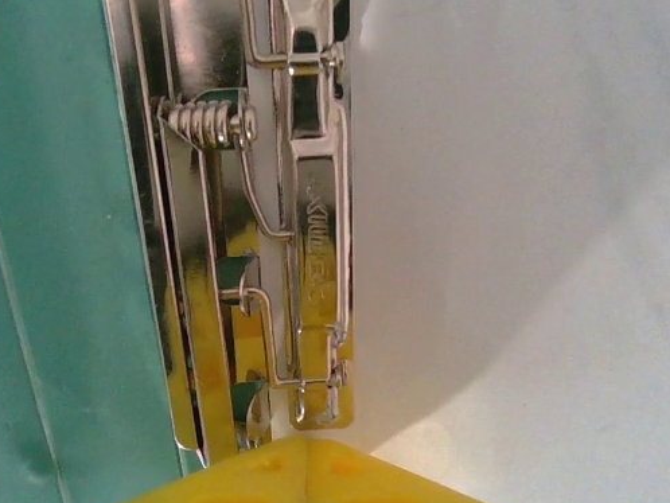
Find the real distance, not the image one, between the teal folder located at x=8, y=244 and the white file located at x=545, y=203. Reply in plain English.
Measured point to point, the teal folder located at x=8, y=244 and the white file located at x=545, y=203 are 3.2 inches apart.
Find the real distance, not the image one, between the surface at x=20, y=410 and the surface at x=175, y=397. Reply in plain English.
Measured point to point, the surface at x=20, y=410 and the surface at x=175, y=397 are 1.0 inches apart.
Find the real distance, not the image one, between the surface at x=178, y=468 and the surface at x=491, y=491. Reply in plain English.
Measured point to point, the surface at x=178, y=468 and the surface at x=491, y=491 are 2.3 inches apart.
Find the real distance, not the image one, between the surface at x=450, y=206 and the surface at x=195, y=180. Reply in plain English.
Measured point to point, the surface at x=450, y=206 and the surface at x=195, y=180 are 1.5 inches apart.
what depth is the surface at x=175, y=397 at
Reply in plain English.
The camera is separated from the surface at x=175, y=397 by 3.1 inches.
What depth would a depth sensor at the camera report for the white file located at x=545, y=203? Reply in plain English.
The range from the camera to the white file located at x=545, y=203 is 3.4 inches.
Which one is closer to the lens, the surface at x=85, y=57 or the surface at x=178, y=468, in this image? Reply in plain English.
Between the surface at x=85, y=57 and the surface at x=178, y=468, the one closer to the camera is the surface at x=85, y=57.
